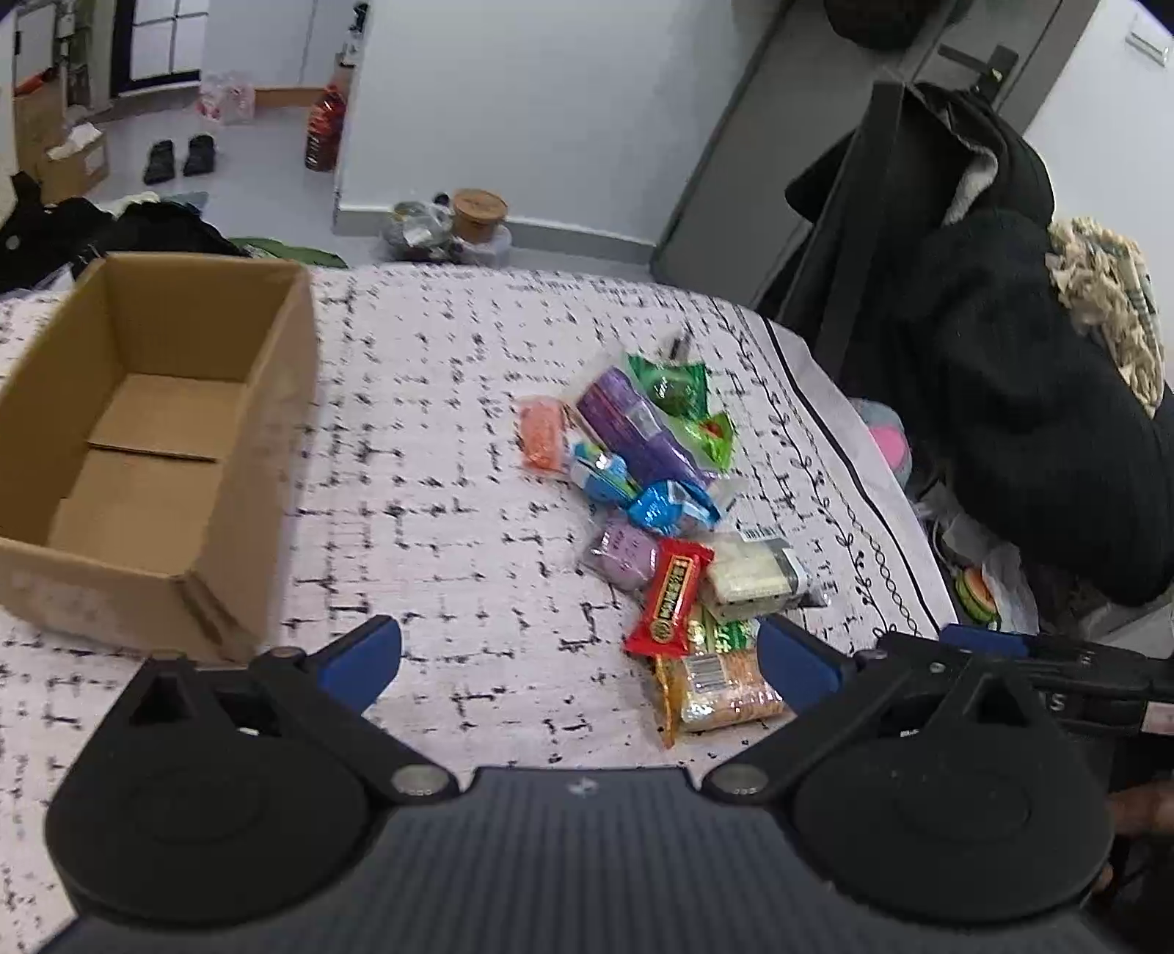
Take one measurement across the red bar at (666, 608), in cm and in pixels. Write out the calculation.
Real size ≈ 6.9 cm
Edges: (653, 658), (684, 540)
Size in pixels = √((684 - 653)² + (658 - 540)²) = 122 px
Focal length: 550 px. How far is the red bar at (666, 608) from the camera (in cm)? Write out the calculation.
Distance from the camera = focal length · real size / size in pixels = 550 · 6.9 / 122 = 31.1 cm
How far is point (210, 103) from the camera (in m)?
1.360
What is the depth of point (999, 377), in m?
0.349
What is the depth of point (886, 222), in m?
0.383
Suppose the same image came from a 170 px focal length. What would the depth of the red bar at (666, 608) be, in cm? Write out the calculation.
Distance from the camera = focal length · real size / size in pixels = 170 · 6.9 / 122 = 9.6 cm
